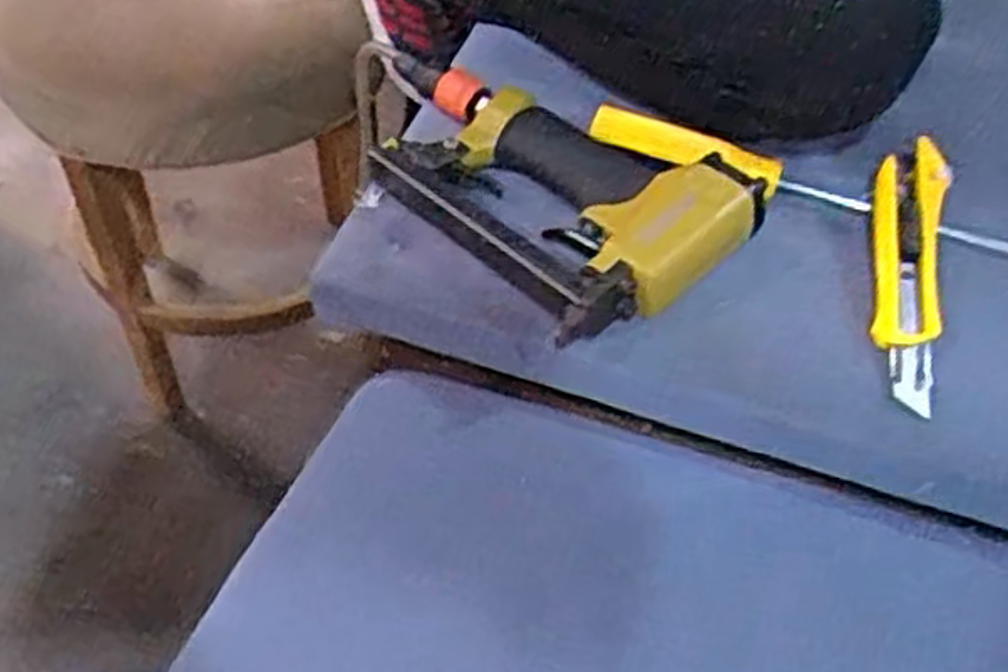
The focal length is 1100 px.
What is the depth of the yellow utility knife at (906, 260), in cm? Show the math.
Opposite edges: (919, 136), (901, 406)
Real size across the view ≈ 14.2 cm
Size in the image = √((919 − 901)² + (406 − 136)²) = 271 px
Depth = focal length × real size / size in the image = 1100 × 14.2 / 271 = 57.6 cm
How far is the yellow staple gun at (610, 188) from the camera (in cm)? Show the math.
Opposite edges: (356, 91), (768, 206)
Real size across the view ≈ 24.9 cm
Size in the image = √((768 − 356)² + (206 − 91)²) = 428 px
Depth = focal length × real size / size in the image = 1100 × 24.9 / 428 = 64.0 cm
